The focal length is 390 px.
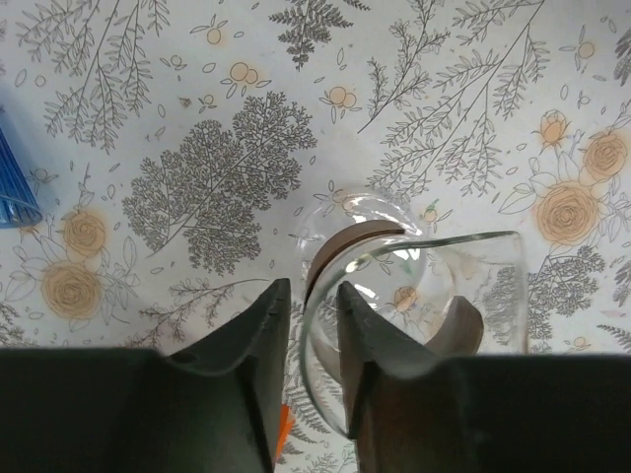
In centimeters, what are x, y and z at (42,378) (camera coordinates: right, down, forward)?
(-2.3, 1.2, 3.2)

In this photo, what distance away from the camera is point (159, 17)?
0.221 meters

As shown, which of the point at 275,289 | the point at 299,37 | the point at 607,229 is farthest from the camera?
the point at 607,229

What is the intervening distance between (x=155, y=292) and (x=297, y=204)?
0.110 meters

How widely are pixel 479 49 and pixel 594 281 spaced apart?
169 mm

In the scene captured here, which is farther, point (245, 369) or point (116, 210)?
point (116, 210)

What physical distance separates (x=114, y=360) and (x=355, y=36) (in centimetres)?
23.4

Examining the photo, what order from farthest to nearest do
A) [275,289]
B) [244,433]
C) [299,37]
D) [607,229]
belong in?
[607,229] > [299,37] > [275,289] > [244,433]

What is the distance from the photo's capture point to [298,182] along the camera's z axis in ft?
0.787

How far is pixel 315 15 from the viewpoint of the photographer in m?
0.221

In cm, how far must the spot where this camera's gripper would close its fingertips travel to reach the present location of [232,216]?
11.3

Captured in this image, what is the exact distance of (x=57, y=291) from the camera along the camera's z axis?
0.827ft

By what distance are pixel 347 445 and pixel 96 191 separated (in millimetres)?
244

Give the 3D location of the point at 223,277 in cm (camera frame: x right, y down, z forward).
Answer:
(-6.1, 2.4, 25.1)

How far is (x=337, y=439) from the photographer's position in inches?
10.84

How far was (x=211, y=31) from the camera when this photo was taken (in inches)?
8.76

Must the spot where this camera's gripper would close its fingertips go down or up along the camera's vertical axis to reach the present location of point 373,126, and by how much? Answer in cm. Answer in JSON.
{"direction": "up", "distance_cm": 8.8}

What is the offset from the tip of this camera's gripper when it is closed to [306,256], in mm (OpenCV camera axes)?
(-5, -9, 99)

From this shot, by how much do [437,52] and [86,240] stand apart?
247 millimetres

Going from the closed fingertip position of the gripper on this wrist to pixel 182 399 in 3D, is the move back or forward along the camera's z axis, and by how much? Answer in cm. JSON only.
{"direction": "back", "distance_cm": 10.4}

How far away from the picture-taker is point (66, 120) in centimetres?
23.1

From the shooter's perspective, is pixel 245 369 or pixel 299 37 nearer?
pixel 245 369

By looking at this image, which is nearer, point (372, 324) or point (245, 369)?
point (245, 369)

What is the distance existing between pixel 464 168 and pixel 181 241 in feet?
0.607

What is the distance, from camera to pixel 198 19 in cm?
22.1

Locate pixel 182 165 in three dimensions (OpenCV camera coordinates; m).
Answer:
(-0.083, -0.046, 0.237)

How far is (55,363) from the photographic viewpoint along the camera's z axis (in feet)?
0.108
